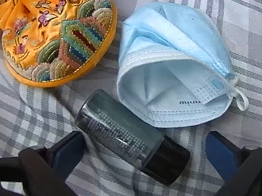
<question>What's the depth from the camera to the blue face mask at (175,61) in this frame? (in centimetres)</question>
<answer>13.9 centimetres</answer>
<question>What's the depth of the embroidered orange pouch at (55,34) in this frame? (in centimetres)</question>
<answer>13.0 centimetres</answer>
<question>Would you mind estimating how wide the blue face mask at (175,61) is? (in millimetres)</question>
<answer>66 millimetres</answer>
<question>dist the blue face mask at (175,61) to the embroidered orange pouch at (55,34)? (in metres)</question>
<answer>0.068 metres</answer>
